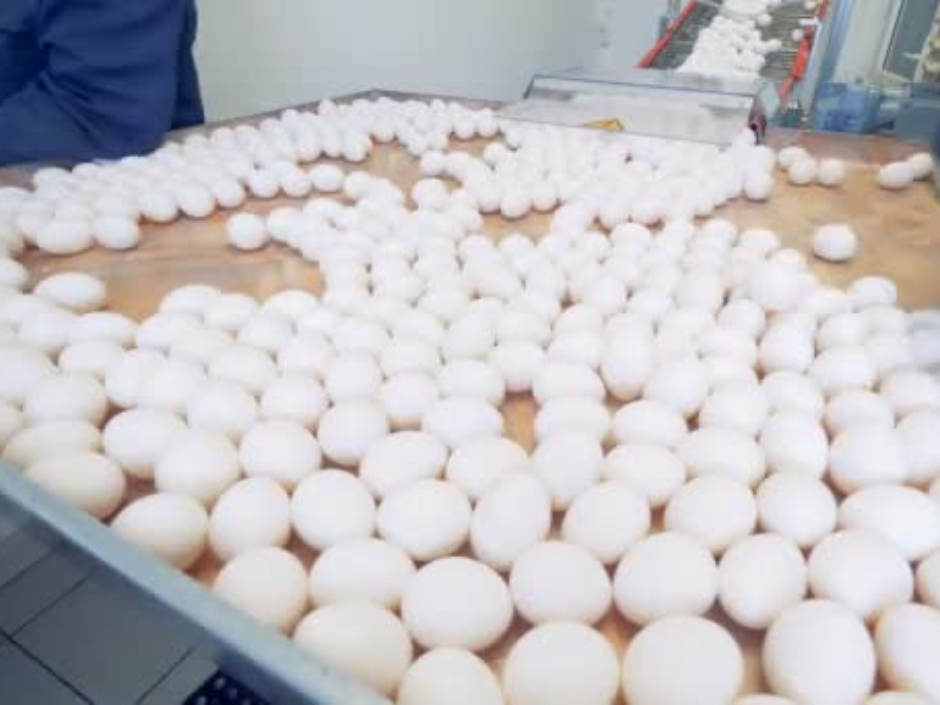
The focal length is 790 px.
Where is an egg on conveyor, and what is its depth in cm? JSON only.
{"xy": [359, 642], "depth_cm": 29.8}
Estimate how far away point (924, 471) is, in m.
0.401
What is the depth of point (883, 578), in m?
0.333
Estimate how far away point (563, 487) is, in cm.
38.3
